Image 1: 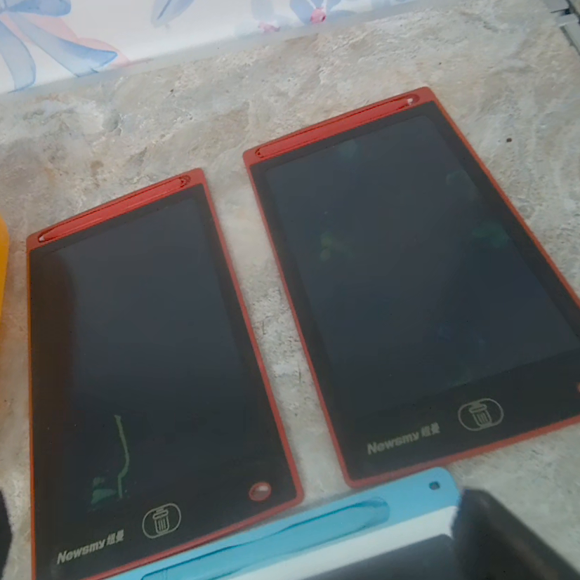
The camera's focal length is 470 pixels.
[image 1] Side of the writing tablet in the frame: left.
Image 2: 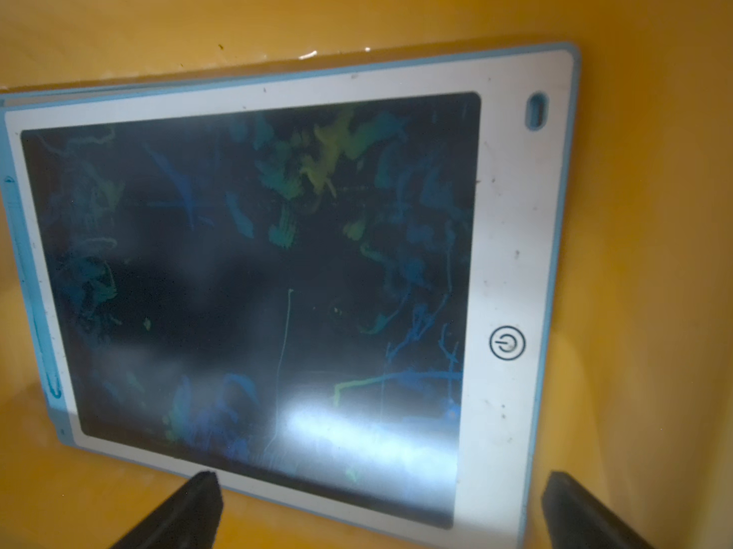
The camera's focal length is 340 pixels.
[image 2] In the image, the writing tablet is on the left.
